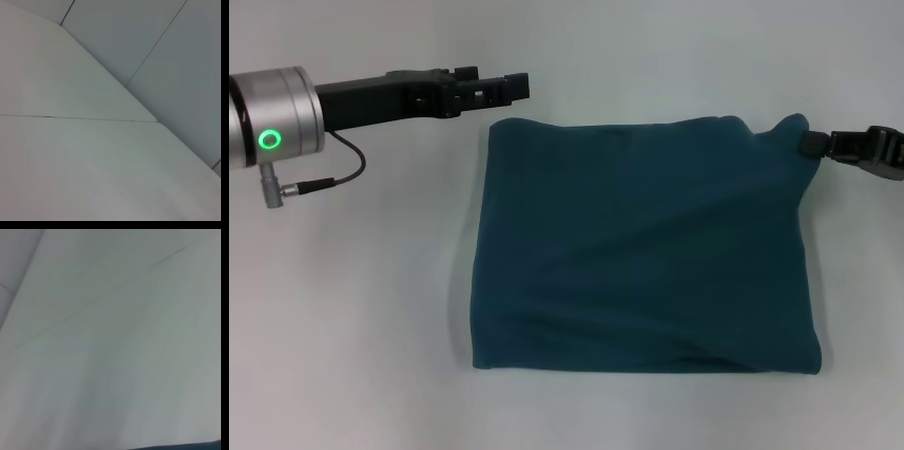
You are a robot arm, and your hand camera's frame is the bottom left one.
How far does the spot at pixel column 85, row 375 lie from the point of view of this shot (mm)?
538 mm
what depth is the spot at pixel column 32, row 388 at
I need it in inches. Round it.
26 in
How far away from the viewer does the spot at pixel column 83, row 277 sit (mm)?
729 mm
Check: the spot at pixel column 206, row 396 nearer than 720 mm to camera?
Yes
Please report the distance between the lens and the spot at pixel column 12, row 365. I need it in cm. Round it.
80 cm
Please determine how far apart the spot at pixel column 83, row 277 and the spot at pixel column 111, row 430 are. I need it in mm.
357 mm
